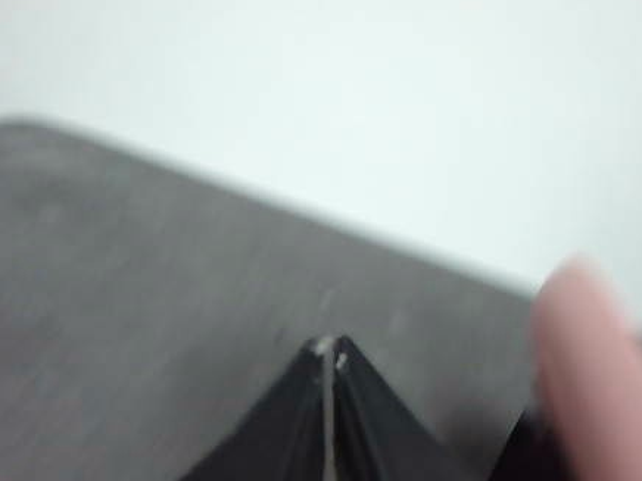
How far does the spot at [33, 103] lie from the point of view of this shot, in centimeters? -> 74.1
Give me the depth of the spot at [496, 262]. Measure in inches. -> 29.7
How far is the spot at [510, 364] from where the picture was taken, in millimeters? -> 579
